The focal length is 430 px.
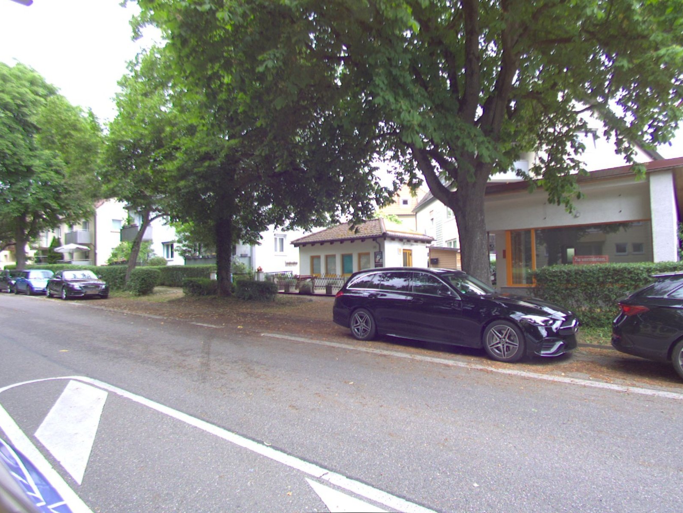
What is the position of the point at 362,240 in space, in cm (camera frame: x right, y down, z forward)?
(108, -82, 2144)

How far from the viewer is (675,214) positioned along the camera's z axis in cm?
1118

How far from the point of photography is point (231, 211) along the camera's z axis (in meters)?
15.4

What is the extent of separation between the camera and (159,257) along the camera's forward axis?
3543 centimetres

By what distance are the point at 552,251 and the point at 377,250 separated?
26.0ft

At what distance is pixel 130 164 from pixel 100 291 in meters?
8.90

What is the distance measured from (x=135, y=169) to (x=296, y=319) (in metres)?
7.85

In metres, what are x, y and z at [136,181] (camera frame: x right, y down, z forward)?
(-6.67, -2.38, 14.19)

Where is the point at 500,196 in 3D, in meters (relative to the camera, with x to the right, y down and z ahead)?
(5.45, -1.98, 14.29)

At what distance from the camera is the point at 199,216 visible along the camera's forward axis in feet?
49.2

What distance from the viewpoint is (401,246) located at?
22.0 m

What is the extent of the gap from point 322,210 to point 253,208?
4326 millimetres

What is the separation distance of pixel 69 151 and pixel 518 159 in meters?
15.7

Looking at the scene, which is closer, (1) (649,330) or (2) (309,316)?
(1) (649,330)

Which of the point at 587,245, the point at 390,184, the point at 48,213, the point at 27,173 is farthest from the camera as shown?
the point at 48,213

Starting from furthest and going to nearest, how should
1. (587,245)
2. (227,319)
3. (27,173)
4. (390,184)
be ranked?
1. (27,173)
2. (587,245)
3. (390,184)
4. (227,319)

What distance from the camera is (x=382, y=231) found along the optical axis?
2072cm

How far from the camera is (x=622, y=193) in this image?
12.3m

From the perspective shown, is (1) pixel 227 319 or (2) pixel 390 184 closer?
(1) pixel 227 319

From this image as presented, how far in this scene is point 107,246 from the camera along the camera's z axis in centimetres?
4462

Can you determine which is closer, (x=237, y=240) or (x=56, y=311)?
(x=56, y=311)

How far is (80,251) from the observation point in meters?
44.9

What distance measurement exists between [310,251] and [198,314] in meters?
11.1
